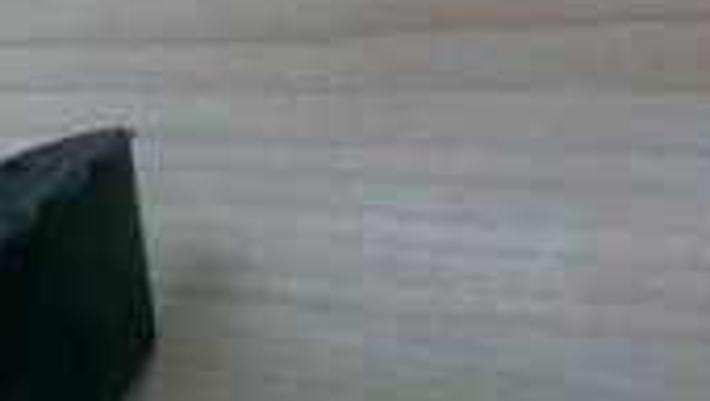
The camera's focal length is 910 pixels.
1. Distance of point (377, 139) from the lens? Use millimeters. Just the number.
107
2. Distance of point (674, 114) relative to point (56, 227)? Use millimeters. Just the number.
67
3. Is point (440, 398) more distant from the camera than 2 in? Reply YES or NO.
YES
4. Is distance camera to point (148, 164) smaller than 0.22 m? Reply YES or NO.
YES
